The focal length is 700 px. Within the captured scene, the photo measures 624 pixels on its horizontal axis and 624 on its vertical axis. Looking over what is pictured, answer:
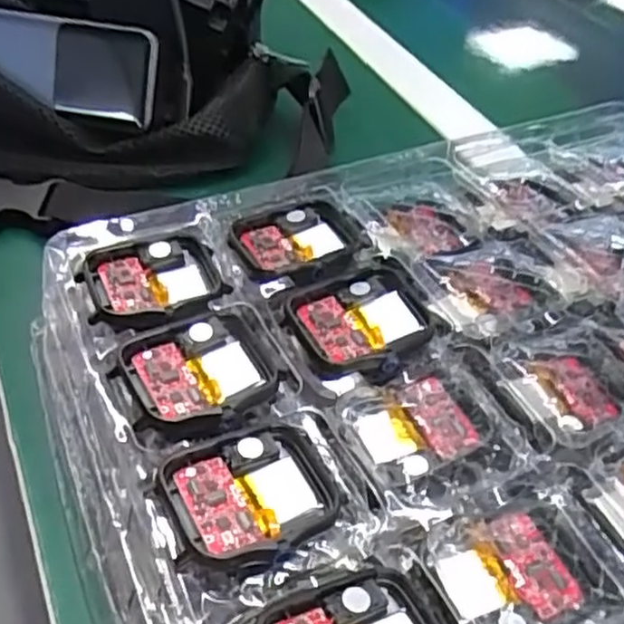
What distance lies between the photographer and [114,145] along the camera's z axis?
420 mm

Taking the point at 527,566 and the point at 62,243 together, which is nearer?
the point at 527,566

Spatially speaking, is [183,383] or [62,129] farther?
[62,129]

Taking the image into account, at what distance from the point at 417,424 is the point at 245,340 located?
0.202 feet

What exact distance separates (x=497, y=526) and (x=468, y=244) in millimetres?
123

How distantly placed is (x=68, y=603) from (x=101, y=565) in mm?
27

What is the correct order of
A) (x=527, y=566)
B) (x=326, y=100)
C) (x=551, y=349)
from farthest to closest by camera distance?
(x=326, y=100), (x=551, y=349), (x=527, y=566)

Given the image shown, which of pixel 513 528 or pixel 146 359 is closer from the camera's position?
pixel 513 528

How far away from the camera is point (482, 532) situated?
0.191 metres

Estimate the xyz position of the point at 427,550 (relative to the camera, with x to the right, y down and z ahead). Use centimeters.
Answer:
(3.2, 6.5, 18.4)

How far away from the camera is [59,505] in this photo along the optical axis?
253mm

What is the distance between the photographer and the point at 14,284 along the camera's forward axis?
35.8 cm

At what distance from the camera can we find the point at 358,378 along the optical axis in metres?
0.221

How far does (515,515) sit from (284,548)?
69mm

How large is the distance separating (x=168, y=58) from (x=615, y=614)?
380 mm

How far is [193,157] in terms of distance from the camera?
425mm

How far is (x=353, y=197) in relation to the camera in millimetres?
295

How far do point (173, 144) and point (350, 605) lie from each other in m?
0.319

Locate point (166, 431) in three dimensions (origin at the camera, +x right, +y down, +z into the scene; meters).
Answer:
(-0.043, 0.036, 0.202)

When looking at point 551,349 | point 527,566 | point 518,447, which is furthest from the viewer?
point 551,349

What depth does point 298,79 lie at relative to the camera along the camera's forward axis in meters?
0.464

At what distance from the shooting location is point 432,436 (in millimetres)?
219

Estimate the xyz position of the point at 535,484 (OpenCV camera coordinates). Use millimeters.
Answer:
(66, 51, 201)
